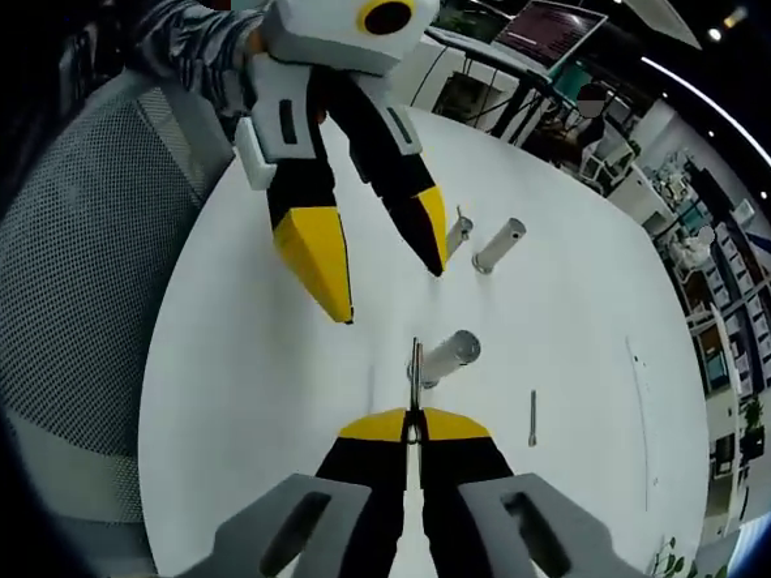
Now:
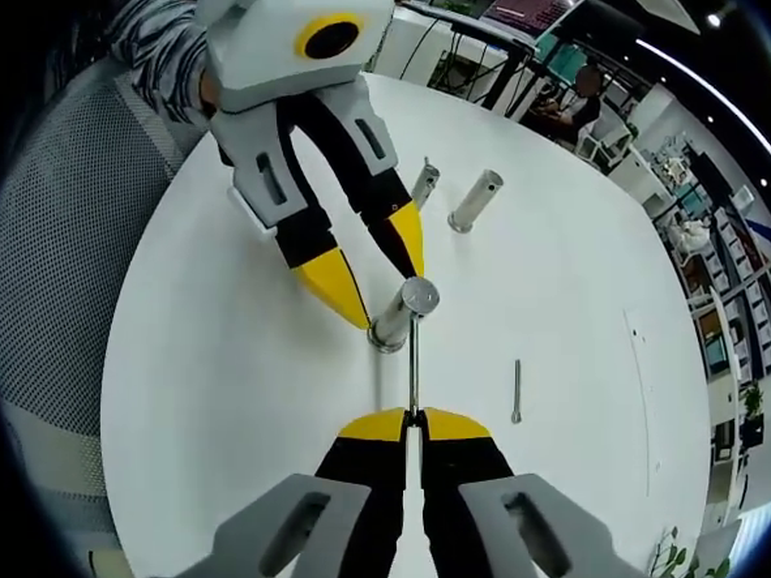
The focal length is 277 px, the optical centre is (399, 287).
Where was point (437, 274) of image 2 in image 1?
[464, 314]
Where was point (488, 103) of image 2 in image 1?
[499, 130]
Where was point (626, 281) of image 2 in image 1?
[629, 308]
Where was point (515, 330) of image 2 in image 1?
[531, 363]
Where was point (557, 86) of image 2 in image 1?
[561, 105]
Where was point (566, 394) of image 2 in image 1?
[574, 418]
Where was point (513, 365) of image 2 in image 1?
[529, 395]
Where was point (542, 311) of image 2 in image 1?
[554, 344]
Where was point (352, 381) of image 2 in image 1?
hidden
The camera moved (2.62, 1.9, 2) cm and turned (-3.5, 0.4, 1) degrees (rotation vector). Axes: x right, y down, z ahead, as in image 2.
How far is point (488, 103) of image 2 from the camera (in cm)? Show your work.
Match in image 1: (499, 130)
Lens distortion: too large to triangulate
Depth ≈ 64.7 cm
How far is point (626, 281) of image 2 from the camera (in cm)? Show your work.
Match in image 1: (629, 308)
Lens distortion: too large to triangulate
Depth ≈ 35.2 cm
